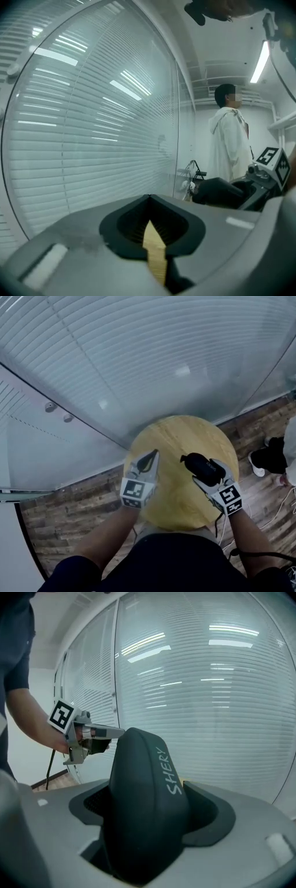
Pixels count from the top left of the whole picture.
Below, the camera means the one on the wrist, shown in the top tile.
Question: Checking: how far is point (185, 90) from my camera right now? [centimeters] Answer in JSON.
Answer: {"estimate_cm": 141.4}

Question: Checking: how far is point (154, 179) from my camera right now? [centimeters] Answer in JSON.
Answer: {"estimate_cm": 57.9}

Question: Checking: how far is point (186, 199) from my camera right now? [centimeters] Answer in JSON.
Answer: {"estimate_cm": 174.8}

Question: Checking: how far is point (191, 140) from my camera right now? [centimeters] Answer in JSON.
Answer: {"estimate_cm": 189.7}

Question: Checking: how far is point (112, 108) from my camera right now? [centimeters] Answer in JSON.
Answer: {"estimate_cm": 30.4}

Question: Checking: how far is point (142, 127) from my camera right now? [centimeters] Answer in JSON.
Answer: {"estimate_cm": 45.4}

